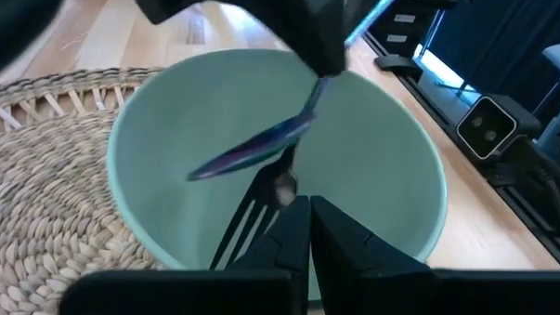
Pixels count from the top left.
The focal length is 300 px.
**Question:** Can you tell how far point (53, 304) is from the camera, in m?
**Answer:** 0.144 meters

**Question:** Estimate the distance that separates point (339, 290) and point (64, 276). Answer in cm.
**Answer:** 15.4 centimeters

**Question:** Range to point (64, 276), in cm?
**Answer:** 15.5 centimeters

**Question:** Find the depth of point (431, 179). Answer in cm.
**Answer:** 14.2 centimeters

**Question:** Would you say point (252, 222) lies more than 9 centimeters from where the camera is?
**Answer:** yes

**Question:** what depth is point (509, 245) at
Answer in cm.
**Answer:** 21.3 centimeters

